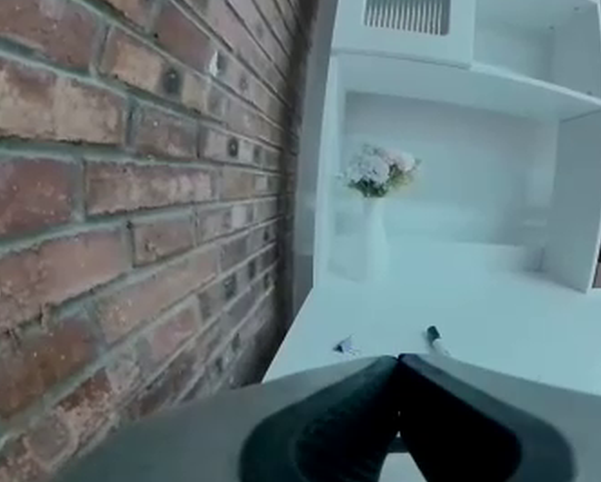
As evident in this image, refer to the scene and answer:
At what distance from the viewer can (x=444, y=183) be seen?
76.2cm

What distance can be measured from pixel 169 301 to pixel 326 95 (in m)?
0.468

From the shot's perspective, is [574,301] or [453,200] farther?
[453,200]

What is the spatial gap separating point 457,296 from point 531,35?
2.935 ft

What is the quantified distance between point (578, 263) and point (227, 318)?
0.862 metres

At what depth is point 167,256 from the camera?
34.2 centimetres

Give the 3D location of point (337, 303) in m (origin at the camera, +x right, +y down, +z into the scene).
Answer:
(0.068, 0.122, 0.529)

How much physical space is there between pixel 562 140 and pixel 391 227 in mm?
622

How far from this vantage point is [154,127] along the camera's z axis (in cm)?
28.8

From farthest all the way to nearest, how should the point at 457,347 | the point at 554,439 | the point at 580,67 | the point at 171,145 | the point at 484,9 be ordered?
the point at 484,9 → the point at 580,67 → the point at 457,347 → the point at 171,145 → the point at 554,439

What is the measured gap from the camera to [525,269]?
0.668 meters

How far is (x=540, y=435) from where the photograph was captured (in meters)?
0.040

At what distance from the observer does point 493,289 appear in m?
0.547

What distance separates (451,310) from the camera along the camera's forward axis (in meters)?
0.467

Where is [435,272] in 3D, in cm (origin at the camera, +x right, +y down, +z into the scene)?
(36.4, 9.3, 68.8)

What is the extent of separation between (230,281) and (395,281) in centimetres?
37.6

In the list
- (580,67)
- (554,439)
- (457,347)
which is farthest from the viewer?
(580,67)

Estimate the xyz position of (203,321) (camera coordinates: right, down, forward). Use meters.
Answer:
(-0.150, 0.121, 0.428)

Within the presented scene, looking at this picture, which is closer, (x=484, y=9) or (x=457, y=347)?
(x=457, y=347)

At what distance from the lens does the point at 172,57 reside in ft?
0.925

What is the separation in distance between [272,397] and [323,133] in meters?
0.536

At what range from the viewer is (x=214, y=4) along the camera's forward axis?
0.313 metres
